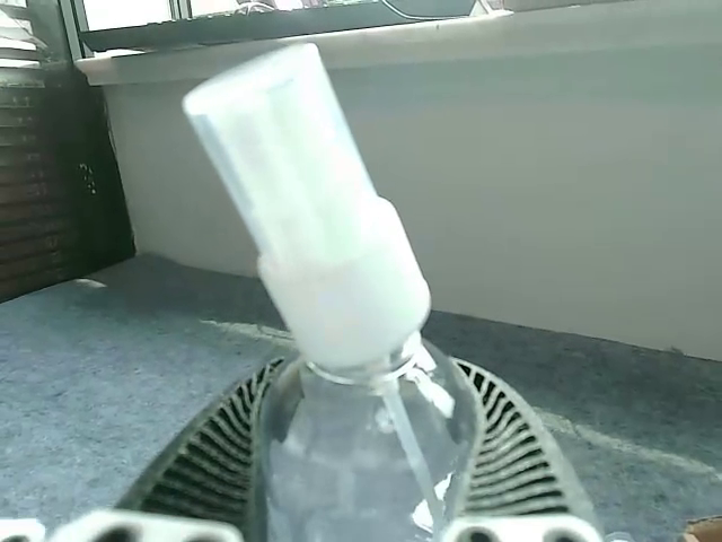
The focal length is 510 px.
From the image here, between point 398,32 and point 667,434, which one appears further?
point 398,32

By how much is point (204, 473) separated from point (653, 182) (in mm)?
405

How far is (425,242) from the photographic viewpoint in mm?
506

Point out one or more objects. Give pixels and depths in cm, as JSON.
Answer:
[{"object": "bottle", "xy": [361, 452], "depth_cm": 9.4}]

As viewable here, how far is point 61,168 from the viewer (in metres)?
0.641

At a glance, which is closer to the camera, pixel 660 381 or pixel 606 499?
pixel 606 499

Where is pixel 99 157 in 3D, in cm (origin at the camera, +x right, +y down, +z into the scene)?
(-36.4, -15.1, 67.8)

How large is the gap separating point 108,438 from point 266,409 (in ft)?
1.051

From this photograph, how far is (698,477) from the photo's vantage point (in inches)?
11.59

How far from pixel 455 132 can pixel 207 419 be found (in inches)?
16.06

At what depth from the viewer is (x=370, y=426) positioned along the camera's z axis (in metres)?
0.094

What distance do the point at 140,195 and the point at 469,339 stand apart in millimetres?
500

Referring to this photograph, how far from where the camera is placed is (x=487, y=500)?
0.270 feet

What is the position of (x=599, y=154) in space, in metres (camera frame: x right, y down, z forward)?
(0.179, -0.093, 0.405)

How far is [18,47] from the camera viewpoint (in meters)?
0.599

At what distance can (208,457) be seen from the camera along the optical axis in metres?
0.085

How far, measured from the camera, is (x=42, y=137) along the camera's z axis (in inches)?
24.31

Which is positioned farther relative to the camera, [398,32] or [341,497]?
[398,32]
